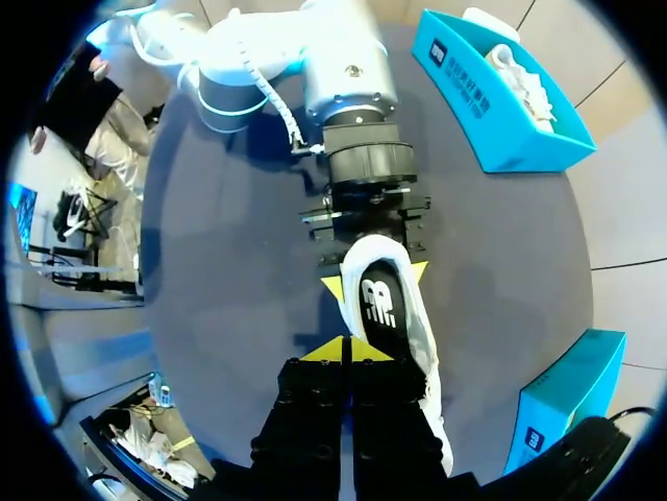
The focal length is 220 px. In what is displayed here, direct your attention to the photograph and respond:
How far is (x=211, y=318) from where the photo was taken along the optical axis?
269 millimetres

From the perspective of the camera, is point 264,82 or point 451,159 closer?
point 264,82

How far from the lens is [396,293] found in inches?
9.11

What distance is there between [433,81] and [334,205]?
0.39 meters

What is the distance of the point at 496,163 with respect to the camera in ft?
0.89

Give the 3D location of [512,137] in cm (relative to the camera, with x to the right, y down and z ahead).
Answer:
(23.3, -17.0, 21.2)

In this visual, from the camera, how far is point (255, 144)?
0.992 feet

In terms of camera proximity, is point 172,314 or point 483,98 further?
point 172,314

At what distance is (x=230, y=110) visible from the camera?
0.19m

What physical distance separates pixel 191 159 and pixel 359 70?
337 mm

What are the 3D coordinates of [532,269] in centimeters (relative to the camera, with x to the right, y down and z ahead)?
(32.4, 2.3, 28.6)

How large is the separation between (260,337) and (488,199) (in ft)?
1.33

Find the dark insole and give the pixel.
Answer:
[377, 303]

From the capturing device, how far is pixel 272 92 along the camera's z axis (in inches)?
5.99

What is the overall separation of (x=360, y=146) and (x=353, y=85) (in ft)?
0.26

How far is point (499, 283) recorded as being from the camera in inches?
11.13

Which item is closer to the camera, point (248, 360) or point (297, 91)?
point (248, 360)

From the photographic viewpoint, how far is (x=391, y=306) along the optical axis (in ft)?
0.77
